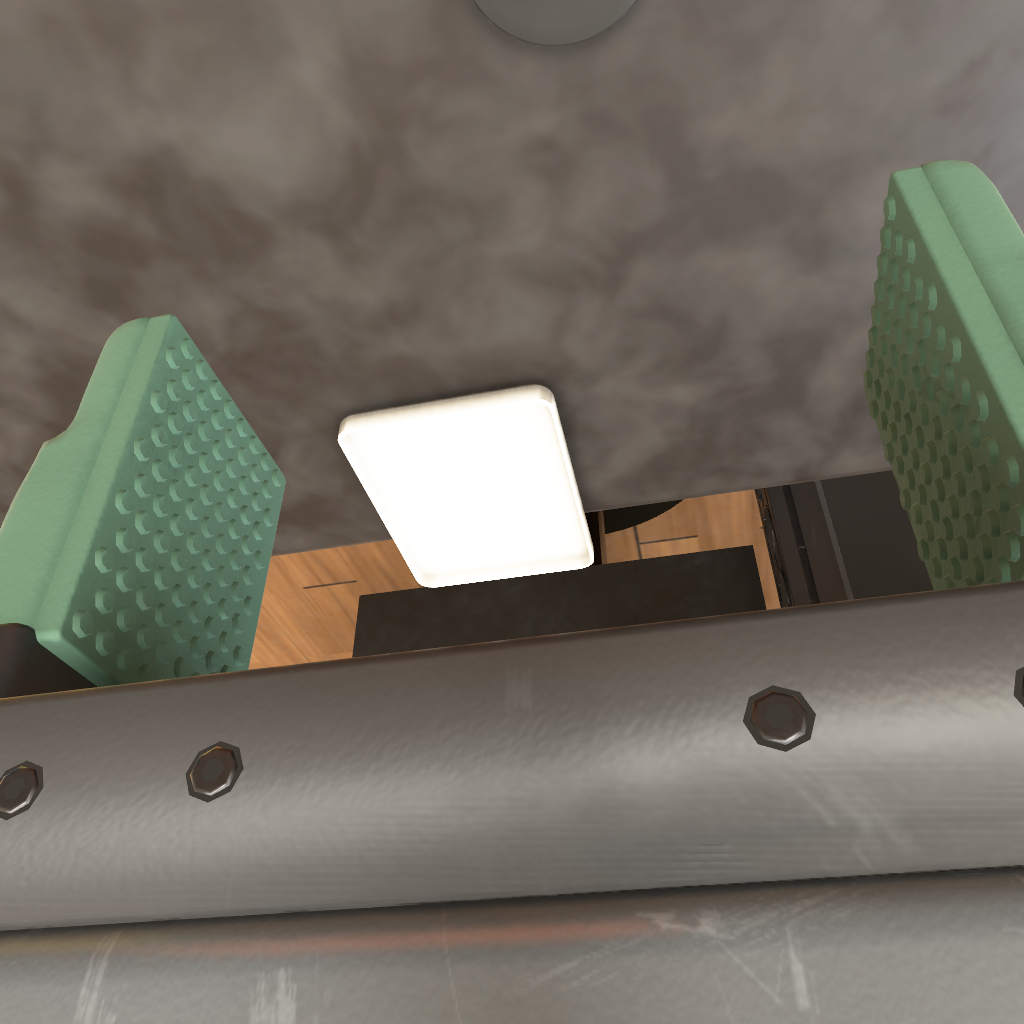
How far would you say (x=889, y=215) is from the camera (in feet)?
0.350

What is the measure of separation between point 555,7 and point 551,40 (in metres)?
0.011

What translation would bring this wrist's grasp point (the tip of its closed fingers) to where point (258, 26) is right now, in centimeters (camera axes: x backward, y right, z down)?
(-19.3, -9.6, -15.5)

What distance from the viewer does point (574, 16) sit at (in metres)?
0.308

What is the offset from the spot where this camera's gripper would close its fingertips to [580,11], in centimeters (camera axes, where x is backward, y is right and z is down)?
(-17.7, 2.1, -15.1)

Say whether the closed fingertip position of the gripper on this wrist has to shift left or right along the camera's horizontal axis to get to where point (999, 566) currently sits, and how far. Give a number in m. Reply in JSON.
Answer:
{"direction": "right", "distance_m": 0.045}

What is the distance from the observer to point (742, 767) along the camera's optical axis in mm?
60

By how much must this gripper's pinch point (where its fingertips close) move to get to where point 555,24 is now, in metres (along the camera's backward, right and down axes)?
(-0.181, 0.012, -0.148)

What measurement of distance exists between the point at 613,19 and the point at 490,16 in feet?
0.142

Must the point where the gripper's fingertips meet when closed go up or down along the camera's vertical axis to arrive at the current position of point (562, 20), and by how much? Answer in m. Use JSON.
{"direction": "up", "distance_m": 0.149}

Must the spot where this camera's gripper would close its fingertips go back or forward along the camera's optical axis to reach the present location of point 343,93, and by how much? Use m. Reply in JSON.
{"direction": "forward", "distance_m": 0.213}

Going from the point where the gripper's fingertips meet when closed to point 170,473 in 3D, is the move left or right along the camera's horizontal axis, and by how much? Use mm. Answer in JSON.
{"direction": "left", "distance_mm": 49}

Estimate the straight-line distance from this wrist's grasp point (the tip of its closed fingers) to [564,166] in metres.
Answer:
0.267

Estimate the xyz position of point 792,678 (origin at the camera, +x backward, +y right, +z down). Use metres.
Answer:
(-0.063, 0.020, 0.012)

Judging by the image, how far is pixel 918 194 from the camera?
4.02 inches

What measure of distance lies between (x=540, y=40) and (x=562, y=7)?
0.044 feet

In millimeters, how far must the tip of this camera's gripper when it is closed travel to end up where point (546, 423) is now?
358

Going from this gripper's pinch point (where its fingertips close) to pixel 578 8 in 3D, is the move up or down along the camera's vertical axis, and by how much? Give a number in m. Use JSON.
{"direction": "up", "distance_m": 0.152}

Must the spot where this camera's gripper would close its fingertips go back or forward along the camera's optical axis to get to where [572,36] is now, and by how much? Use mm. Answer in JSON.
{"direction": "forward", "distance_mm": 184}

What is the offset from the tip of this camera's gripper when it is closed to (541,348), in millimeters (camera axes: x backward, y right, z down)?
(-317, 12, -59)
